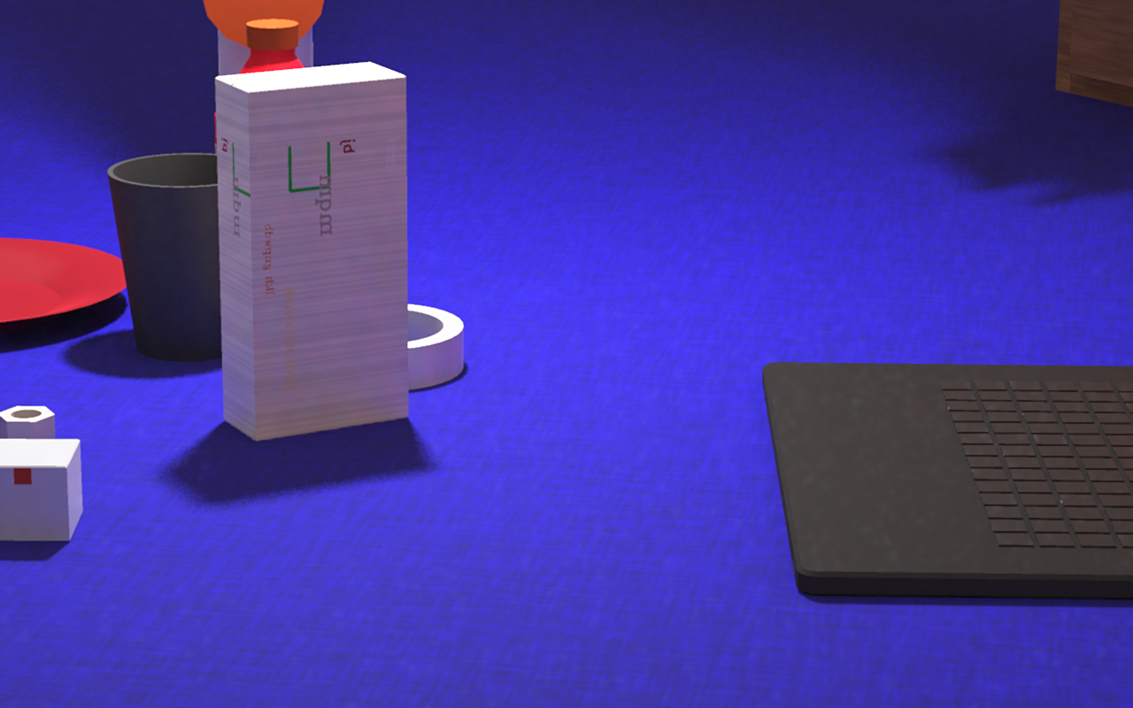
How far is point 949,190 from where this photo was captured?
213.7cm

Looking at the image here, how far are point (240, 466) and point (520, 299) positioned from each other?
13.99 inches

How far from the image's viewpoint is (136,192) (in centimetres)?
167.7

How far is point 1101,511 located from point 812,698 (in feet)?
0.835

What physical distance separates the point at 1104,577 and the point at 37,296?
2.446ft

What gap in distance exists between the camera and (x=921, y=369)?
1.665m

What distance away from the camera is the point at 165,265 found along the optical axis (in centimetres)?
168.8

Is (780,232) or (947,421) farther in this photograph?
(780,232)

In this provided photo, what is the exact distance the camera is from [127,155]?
7.303 feet

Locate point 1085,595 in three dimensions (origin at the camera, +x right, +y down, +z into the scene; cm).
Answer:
(23.3, 10.8, 135.6)

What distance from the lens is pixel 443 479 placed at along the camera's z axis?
151.4cm

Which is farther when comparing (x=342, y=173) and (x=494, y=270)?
(x=494, y=270)

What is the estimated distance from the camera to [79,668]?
127.1cm

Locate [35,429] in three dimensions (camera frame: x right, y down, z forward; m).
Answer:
(-0.273, 0.039, 1.556)

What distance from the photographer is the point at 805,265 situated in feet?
6.330

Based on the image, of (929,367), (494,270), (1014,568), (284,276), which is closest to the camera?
(1014,568)

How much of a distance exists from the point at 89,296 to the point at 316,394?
10.63 inches
